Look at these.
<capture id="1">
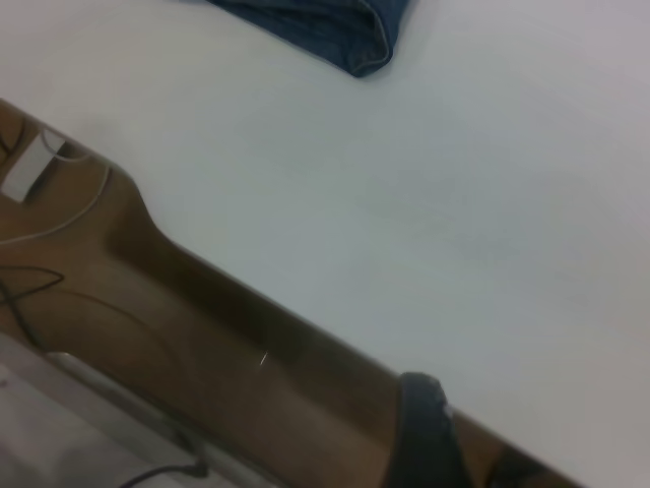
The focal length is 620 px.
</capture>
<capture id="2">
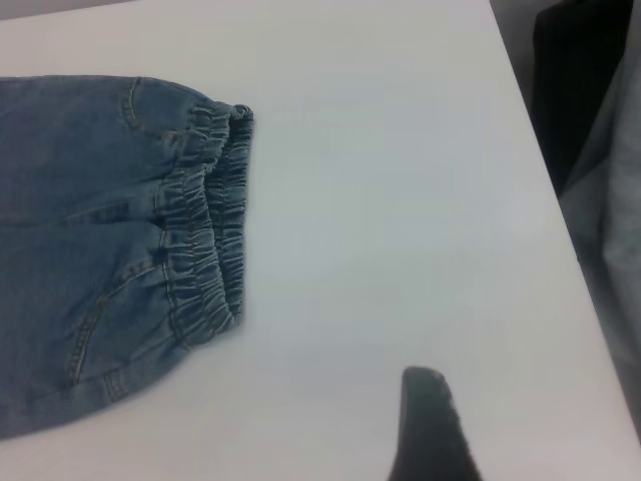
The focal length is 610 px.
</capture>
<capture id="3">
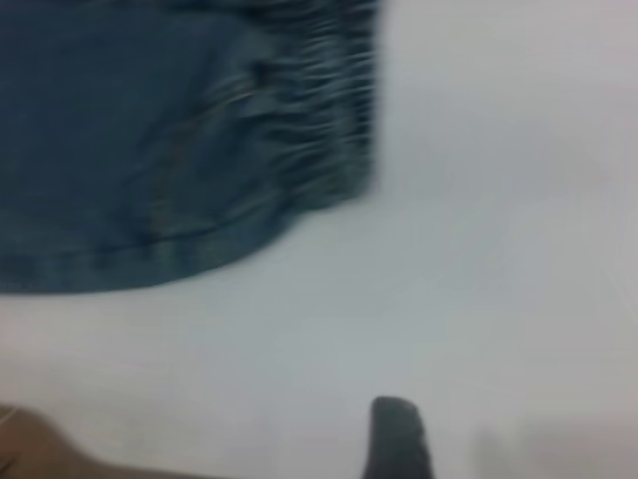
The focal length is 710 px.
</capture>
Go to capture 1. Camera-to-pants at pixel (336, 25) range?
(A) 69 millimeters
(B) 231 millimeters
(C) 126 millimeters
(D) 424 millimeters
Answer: (D) 424 millimeters
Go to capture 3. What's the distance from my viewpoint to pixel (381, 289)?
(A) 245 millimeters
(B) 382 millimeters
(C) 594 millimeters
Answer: (B) 382 millimeters
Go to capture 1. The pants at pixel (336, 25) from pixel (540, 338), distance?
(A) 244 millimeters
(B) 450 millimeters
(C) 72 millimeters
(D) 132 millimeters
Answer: (A) 244 millimeters
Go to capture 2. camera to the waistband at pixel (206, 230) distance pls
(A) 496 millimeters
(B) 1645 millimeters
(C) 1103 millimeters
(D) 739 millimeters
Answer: (A) 496 millimeters
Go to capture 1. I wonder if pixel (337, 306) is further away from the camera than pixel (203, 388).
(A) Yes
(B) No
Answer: (B) No
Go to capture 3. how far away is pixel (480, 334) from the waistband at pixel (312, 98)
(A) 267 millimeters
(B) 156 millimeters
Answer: (B) 156 millimeters
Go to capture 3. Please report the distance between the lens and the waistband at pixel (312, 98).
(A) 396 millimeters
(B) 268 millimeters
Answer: (A) 396 millimeters
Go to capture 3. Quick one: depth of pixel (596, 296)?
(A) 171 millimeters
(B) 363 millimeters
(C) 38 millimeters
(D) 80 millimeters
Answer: (B) 363 millimeters
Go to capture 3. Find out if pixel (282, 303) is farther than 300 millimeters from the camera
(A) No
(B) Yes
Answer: (B) Yes
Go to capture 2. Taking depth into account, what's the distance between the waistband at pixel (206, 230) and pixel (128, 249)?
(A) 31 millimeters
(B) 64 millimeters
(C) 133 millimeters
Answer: (B) 64 millimeters
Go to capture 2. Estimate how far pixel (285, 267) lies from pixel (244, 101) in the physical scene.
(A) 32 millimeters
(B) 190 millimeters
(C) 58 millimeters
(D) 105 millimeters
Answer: (B) 190 millimeters
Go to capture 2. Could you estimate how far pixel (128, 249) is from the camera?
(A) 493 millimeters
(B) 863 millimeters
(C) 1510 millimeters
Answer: (A) 493 millimeters
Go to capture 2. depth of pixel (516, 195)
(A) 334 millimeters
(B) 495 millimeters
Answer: (B) 495 millimeters
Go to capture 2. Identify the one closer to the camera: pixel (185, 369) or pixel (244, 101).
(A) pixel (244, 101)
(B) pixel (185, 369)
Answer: (B) pixel (185, 369)
